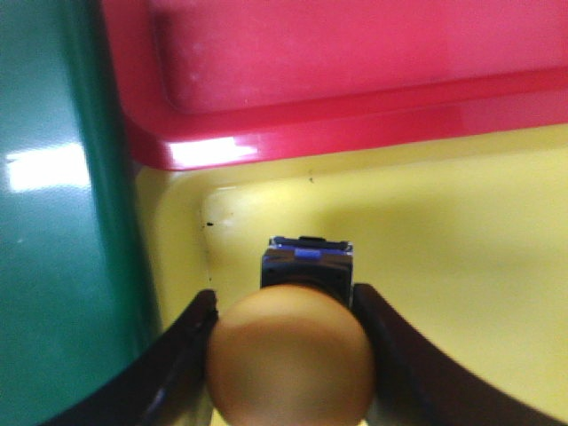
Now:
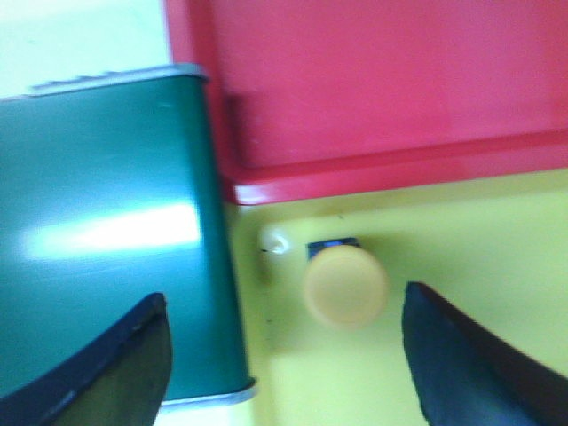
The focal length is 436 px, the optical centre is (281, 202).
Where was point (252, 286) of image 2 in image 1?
[194, 272]
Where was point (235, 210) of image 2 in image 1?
[162, 177]
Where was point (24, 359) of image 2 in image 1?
out of view
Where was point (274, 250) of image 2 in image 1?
[224, 223]
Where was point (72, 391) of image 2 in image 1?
on the gripper
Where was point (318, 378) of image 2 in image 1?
hidden
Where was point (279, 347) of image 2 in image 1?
hidden
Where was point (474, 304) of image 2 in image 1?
[475, 289]
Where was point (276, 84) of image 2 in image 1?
out of view
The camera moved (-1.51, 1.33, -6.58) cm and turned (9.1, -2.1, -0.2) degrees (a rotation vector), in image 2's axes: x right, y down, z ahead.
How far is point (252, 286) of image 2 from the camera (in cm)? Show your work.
In image 1: (194, 272)
Lens distortion: small
Corrected for the turn = (194, 272) rotated by (-9.1, 2.1, 0.2) degrees = (207, 344)
Disparity in y = 344 - 286 = 58 px
Pixels from centre = 344 - 202 = 142 px
Depth = (focal length × move down - pixels from centre × move ahead) / disparity = (436 × 1.33 - 142 × (-6.58)) / 58 = (579.88 - (-934.36)) / 58 = 1514.24 / 58 = 26.1 cm
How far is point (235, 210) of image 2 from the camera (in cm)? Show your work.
In image 1: (162, 177)
Lens distortion: small
Corrected for the turn = (162, 177) rotated by (-9.1, 2.1, 0.2) degrees = (179, 246)
Disparity in x = 179 - 235 = -56 px
Pixels from centre = 179 - 281 = -102 px
Depth = (focal length × move right - pixels from centre × move ahead) / disparity = (436 × (-1.51) - (-102) × (-6.58)) / (-56) = (-658.36 - 671.16) / (-56) = -1329.52 / (-56) = 23.7 cm
